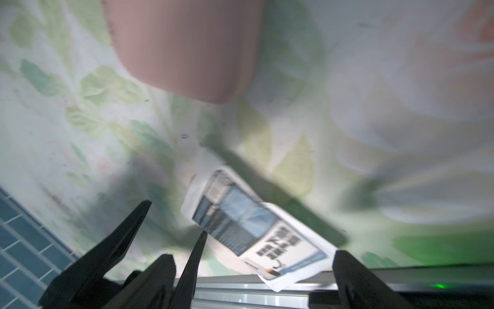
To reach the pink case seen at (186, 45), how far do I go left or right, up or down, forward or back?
0.027m to the left / 0.095m up / 0.022m forward
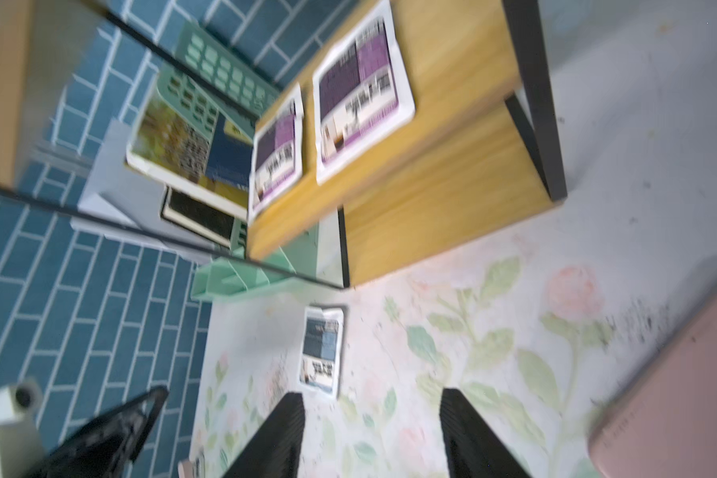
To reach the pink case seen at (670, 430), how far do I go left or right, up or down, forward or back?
0.200m to the right / 0.091m down / 0.046m forward
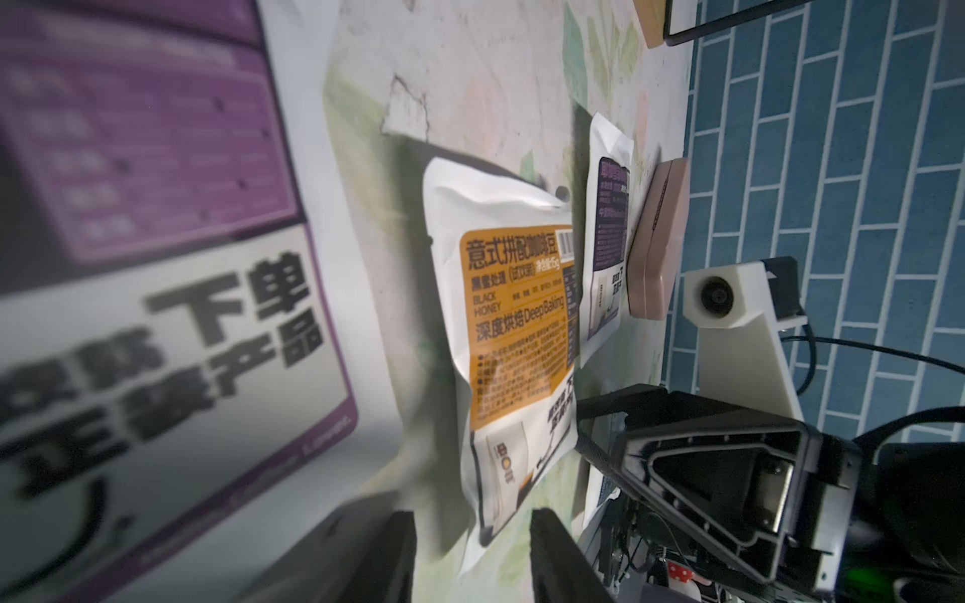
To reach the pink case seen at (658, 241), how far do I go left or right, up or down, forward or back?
0.158m to the right / 0.016m up / 0.221m forward
